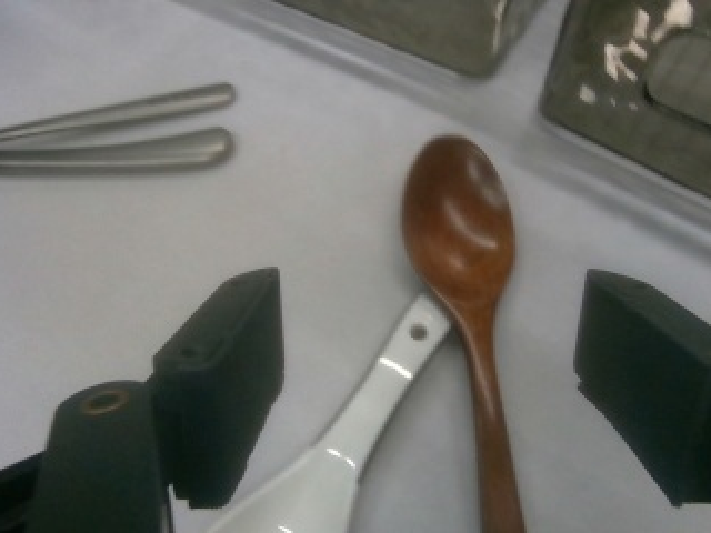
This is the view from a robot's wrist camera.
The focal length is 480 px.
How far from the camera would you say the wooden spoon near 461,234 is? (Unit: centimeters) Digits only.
17.2
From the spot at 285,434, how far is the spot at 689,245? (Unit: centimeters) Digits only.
16.1
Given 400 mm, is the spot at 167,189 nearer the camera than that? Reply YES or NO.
YES.
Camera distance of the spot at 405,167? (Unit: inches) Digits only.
7.9
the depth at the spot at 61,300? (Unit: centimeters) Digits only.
19.5
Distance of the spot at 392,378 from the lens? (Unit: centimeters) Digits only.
15.3
